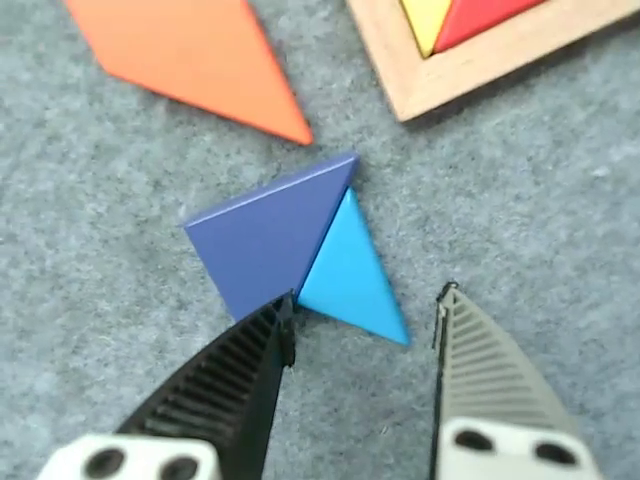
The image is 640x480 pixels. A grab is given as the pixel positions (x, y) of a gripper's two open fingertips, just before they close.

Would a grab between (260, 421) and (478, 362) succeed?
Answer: No

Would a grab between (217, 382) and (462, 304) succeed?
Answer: No

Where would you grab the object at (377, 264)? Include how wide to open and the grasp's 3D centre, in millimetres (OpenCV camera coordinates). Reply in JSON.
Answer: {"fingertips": [[279, 84], [334, 374]], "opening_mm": 84, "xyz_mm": [-3, 2, 122]}

